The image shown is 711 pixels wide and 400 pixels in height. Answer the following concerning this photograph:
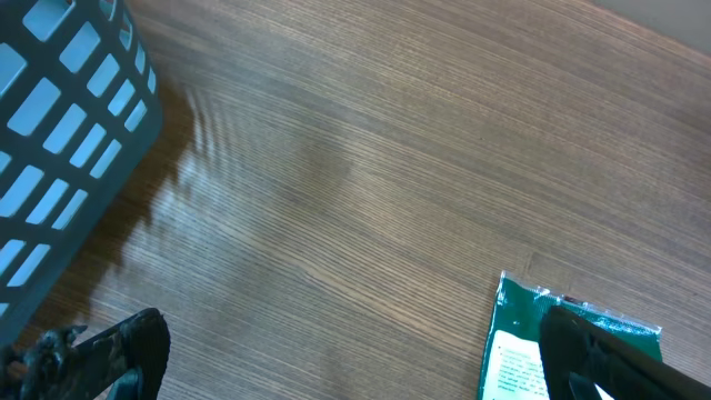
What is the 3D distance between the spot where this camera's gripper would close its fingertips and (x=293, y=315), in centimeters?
17.6

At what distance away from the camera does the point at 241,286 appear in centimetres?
26.1

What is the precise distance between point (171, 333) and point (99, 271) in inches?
2.72

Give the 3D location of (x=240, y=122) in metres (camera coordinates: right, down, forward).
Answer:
(-0.095, -0.064, 0.295)

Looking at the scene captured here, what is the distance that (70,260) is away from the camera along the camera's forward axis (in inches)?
9.84

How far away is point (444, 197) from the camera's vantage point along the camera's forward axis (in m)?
0.296

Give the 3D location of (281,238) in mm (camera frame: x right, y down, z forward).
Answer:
(-56, 28, 273)

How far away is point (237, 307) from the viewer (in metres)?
0.257

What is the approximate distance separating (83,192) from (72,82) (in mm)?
76

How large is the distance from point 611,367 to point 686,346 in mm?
310

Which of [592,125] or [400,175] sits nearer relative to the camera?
[400,175]

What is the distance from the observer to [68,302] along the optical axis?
246 millimetres

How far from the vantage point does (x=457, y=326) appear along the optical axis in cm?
26.8

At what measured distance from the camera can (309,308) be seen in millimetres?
261

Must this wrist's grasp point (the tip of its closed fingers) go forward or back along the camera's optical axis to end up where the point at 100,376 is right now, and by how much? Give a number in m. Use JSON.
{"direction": "back", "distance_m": 0.027}

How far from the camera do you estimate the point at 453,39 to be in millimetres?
341

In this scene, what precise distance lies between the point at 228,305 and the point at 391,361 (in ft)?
0.404

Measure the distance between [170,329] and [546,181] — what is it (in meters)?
0.317

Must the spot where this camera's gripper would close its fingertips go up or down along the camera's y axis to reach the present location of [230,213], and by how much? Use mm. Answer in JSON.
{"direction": "up", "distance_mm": 24}

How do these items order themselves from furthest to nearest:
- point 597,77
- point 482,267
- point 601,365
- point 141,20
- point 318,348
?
point 597,77 → point 141,20 → point 482,267 → point 318,348 → point 601,365

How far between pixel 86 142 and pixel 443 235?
0.805 feet

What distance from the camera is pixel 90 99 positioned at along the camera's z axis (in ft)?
0.625

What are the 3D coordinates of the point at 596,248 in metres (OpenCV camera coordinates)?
(0.199, 0.039, 0.297)

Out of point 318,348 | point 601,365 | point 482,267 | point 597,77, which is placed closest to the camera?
point 601,365

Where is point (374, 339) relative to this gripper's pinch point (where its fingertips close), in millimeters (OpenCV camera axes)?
(15, 66, 165)

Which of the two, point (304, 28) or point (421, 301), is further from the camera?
point (304, 28)

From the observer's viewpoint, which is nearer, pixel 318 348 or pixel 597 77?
pixel 318 348
